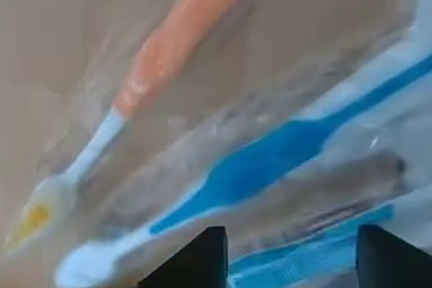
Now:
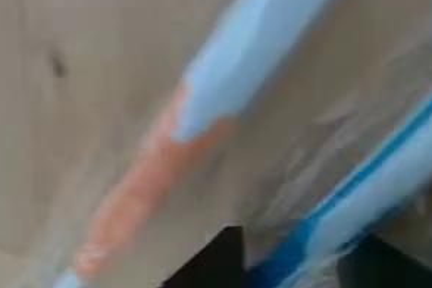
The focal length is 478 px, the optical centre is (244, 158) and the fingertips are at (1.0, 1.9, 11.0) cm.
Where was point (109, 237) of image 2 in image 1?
[152, 72]
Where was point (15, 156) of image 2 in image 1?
out of view
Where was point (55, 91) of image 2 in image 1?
out of view
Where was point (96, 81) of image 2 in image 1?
out of view
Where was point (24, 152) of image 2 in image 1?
out of view
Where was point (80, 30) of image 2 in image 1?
out of view
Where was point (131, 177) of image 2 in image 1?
[175, 13]
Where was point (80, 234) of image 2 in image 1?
[124, 71]
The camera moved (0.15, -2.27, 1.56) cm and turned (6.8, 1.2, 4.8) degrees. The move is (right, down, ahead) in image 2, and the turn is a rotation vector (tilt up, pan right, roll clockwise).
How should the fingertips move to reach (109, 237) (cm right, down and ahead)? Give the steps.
Match in image 1: (152, 72)
Lens distortion: small
Corrected for the turn = (152, 72) rotated by (-6.8, -1.2, -4.8) degrees = (138, 138)
Disparity in y = 138 − 237 = -99 px
Pixels from centre = 138 − 158 = -20 px
Depth = (focal length × move down − pixels from centre × move ahead) / disparity = (478 × (-2.27) − (-20) × 1.56) / (-99) = (-1085.06 − (-31.2)) / (-99) = -1053.86 / (-99) = 10.6 cm
Right of the camera = (x − centre x) × depth / focal length = (109 − 244) × 10.6 / 478 = -3.0 cm
Down from the camera = (y − centre y) × depth / focal length = (237 − 158) × 10.6 / 478 = 1.8 cm
Offset = (right, down, depth) − fingertips = (-3.0, 1.8, 10.6) − (1.0, 1.9, 11.0) = (-4.0, -0.1, -0.4) cm
Would the fingertips close on that exact spot? maybe
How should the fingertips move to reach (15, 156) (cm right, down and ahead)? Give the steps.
Match in image 1: out of view, so can't triangulate
Estimated depth ≈ 11.0 cm
Right of the camera = (x − centre x) × depth / focal length = (15 − 244) × 11.0 / 478 = -5.3 cm
Down from the camera = (y − centre y) × depth / focal length = (156 − 158) × 11.0 / 478 = 0.0 cm
Offset = (right, down, depth) − fingertips = (-5.3, 0.0, 11.0) − (1.0, 1.9, 11.0) = (-6.3, -1.9, 0.0) cm
Would the fingertips close on that exact spot? no
